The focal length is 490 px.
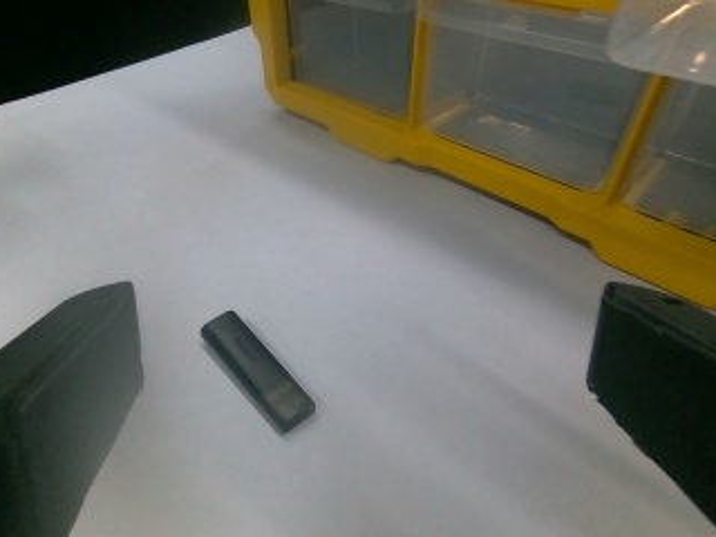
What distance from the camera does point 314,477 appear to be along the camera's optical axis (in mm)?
171

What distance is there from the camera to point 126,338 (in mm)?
83

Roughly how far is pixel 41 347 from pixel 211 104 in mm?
375

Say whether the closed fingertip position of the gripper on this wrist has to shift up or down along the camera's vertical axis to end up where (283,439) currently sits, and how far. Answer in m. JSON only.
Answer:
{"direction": "down", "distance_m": 0.058}

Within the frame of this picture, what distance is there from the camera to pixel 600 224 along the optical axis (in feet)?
0.803

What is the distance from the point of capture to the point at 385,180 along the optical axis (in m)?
0.310

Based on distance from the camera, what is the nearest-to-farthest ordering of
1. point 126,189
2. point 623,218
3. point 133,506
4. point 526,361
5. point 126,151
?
point 133,506 → point 526,361 → point 623,218 → point 126,189 → point 126,151

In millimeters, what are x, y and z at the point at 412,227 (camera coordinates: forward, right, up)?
(274, 30, 23)

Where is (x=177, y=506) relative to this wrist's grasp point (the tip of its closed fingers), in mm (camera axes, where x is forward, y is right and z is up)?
(49, -61, -75)

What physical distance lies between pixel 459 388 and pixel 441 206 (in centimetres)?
12.3

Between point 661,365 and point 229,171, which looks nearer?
point 661,365

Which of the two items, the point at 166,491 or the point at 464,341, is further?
the point at 464,341

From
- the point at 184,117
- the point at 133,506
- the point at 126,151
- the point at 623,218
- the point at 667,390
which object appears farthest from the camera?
the point at 184,117

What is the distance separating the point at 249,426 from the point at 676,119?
0.710ft

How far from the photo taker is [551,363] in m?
0.207

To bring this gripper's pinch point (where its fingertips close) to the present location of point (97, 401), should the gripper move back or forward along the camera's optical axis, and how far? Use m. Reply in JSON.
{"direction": "back", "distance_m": 0.040}

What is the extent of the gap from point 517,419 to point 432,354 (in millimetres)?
41

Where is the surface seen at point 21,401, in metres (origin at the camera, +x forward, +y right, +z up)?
(0.056, -0.041, -0.016)

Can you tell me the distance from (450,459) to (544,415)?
42 mm

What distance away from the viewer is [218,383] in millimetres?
198

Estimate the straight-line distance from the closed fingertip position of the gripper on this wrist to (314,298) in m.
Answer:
0.123

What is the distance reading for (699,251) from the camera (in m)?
0.223

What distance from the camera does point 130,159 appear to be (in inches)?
13.13

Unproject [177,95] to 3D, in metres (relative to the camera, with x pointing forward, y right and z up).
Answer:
(0.414, -0.158, 0.152)

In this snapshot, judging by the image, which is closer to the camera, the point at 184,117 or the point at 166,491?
the point at 166,491

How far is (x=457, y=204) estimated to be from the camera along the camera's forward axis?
0.953 ft

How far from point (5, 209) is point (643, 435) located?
0.345 m
